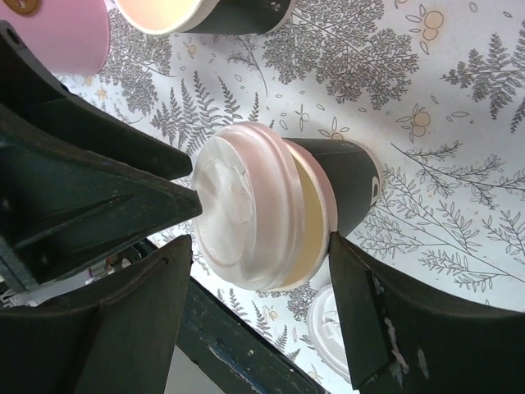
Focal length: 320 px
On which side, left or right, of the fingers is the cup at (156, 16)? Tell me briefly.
Confirmed: left.
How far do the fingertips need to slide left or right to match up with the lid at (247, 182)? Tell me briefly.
Looks like 0.6 cm to the left.
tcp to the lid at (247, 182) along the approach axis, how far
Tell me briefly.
1.9 cm more.
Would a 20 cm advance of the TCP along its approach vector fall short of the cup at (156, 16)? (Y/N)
N
